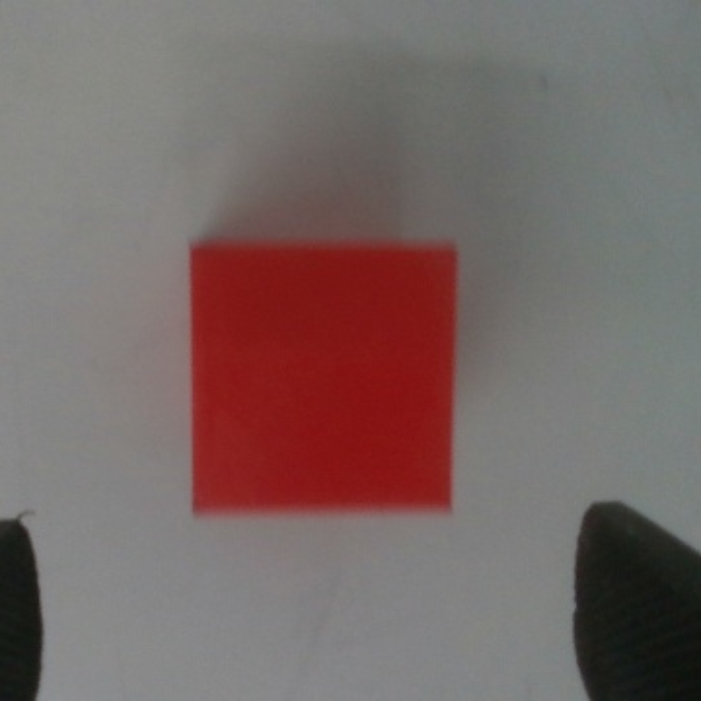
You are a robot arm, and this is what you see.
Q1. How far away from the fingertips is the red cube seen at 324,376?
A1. 50 mm

